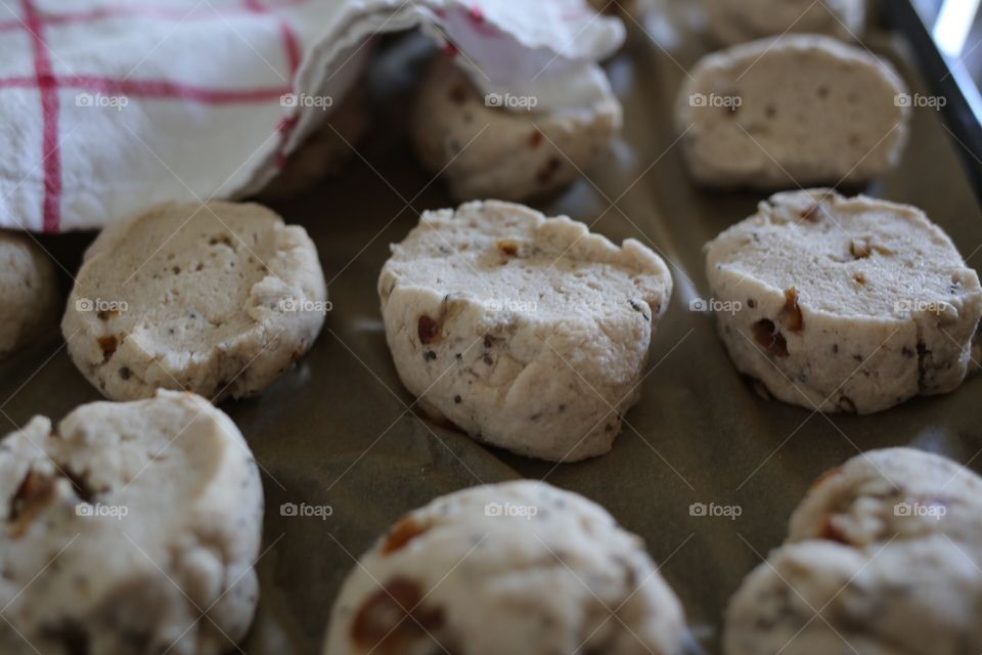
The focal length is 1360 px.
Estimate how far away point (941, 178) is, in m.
0.330
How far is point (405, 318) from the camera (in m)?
0.271
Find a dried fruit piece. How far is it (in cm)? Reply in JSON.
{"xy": [30, 500], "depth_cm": 23.6}
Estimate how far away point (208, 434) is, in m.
0.244
